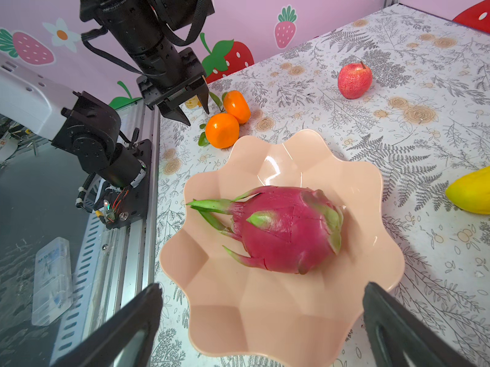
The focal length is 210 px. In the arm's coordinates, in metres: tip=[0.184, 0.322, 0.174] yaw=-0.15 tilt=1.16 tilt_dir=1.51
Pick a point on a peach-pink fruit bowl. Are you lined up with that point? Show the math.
Peach-pink fruit bowl: at (287, 317)
Where the gripper would land if it went straight down: (288, 325)
Error right in the picture ~ -0.002 m
Error up in the picture ~ 0.007 m
Picture right, in the arm's axes = (cos(yaw), sin(yaw)) = (cos(-0.15), sin(-0.15)) = (0.989, -0.149)
Picture up, in the arm's axes = (-sin(yaw), cos(yaw)) = (0.149, 0.989)
Move = error right * picture right + error up * picture up = -0.002 * (0.989, -0.149) + 0.007 * (0.149, 0.989) = (-0.001, 0.007) m
Target = tip + move = (0.184, 0.322) + (-0.001, 0.007) = (0.183, 0.329) m
Length of the move = sqrt((-0.001)**2 + 0.007**2) = 0.007 m
Lined up (within 0.02 m)? 0.007 < 0.02, so yes
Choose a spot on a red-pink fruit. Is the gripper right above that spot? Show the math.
Red-pink fruit: at (356, 73)
Where the gripper would land if it went straight down: (288, 325)
Error right in the picture ~ 0.152 m
Error up in the picture ~ 0.335 m
Picture right, in the arm's axes = (cos(yaw), sin(yaw)) = (cos(-0.15), sin(-0.15)) = (0.989, -0.149)
Picture up, in the arm's axes = (-sin(yaw), cos(yaw)) = (0.149, 0.989)
Move = error right * picture right + error up * picture up = 0.152 * (0.989, -0.149) + 0.335 * (0.149, 0.989) = (0.200, 0.309) m
Target = tip + move = (0.184, 0.322) + (0.200, 0.309) = (0.384, 0.631) m
Length of the move = sqrt(0.200**2 + 0.309**2) = 0.368 m
Lined up (within 0.02 m)? 0.368 >= 0.02, so no
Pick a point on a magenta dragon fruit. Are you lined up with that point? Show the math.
Magenta dragon fruit: at (287, 222)
Where the gripper would land if it went straight down: (288, 325)
Error right in the picture ~ 0.011 m
Error up in the picture ~ 0.069 m
Picture right, in the arm's axes = (cos(yaw), sin(yaw)) = (cos(-0.15), sin(-0.15)) = (0.989, -0.149)
Picture up, in the arm's axes = (-sin(yaw), cos(yaw)) = (0.149, 0.989)
Move = error right * picture right + error up * picture up = 0.011 * (0.989, -0.149) + 0.069 * (0.149, 0.989) = (0.021, 0.067) m
Target = tip + move = (0.184, 0.322) + (0.021, 0.067) = (0.205, 0.389) m
Length of the move = sqrt(0.021**2 + 0.067**2) = 0.070 m
Lined up (within 0.02 m)? 0.070 >= 0.02, so no
